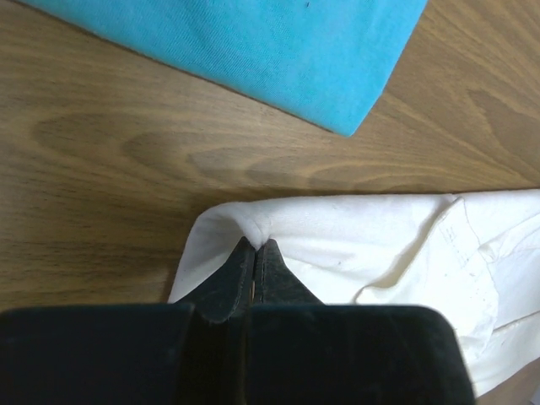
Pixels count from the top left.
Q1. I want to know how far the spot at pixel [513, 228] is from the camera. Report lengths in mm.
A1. 291 millimetres

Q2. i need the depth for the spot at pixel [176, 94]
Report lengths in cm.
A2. 12 centimetres

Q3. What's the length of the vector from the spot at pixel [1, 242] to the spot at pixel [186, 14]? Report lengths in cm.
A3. 9 centimetres

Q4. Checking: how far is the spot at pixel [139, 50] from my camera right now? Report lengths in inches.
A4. 4 inches

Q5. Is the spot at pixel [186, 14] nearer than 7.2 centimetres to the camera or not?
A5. no

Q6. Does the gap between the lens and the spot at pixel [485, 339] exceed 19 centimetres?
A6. yes

